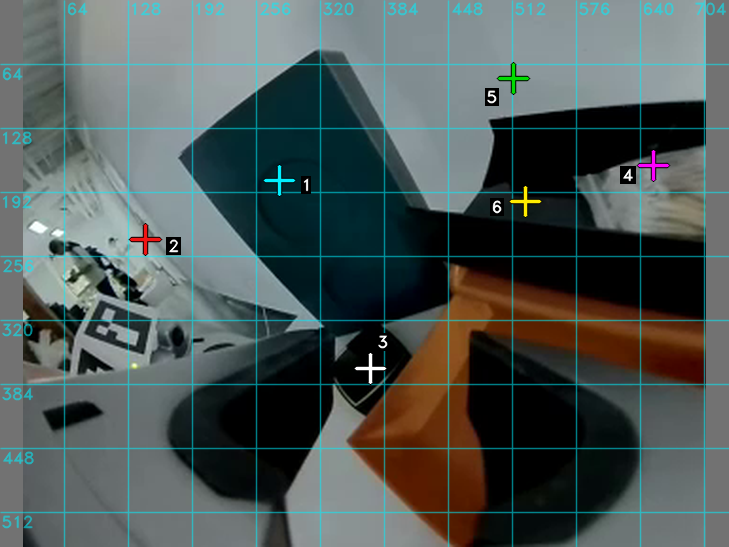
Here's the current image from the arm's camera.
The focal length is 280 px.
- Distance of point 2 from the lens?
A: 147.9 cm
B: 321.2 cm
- B: 321.2 cm
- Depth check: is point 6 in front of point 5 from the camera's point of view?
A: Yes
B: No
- A: Yes
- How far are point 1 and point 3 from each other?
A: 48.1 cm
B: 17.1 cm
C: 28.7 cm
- B: 17.1 cm
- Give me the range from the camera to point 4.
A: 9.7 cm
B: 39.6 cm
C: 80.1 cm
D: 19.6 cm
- A: 9.7 cm
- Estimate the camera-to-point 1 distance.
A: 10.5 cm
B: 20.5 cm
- B: 20.5 cm
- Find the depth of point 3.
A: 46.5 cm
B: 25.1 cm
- B: 25.1 cm
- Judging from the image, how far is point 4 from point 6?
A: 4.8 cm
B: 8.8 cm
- B: 8.8 cm
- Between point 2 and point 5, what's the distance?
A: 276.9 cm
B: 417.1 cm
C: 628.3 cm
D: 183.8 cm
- B: 417.1 cm
